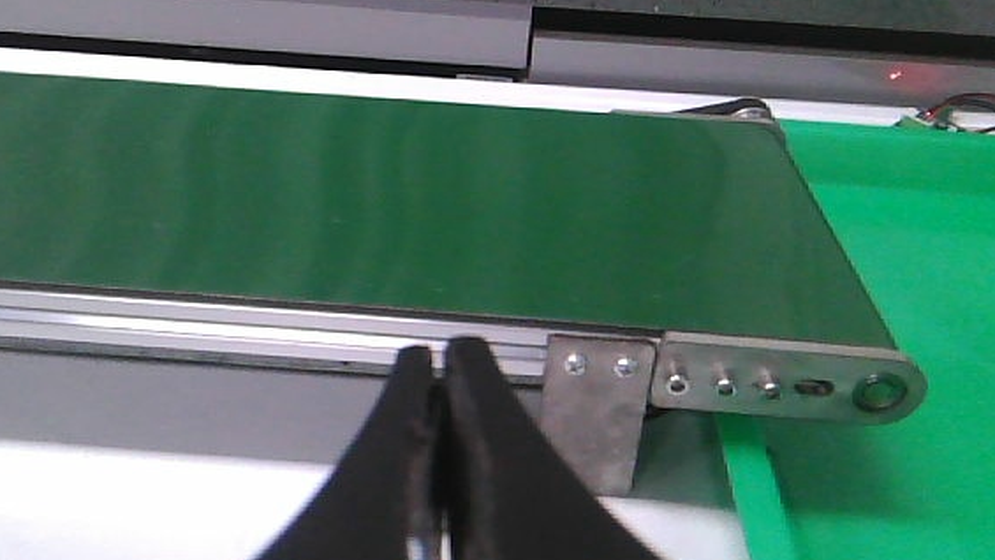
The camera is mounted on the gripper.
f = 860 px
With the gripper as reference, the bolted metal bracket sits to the right.
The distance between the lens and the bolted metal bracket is 10.8 inches.
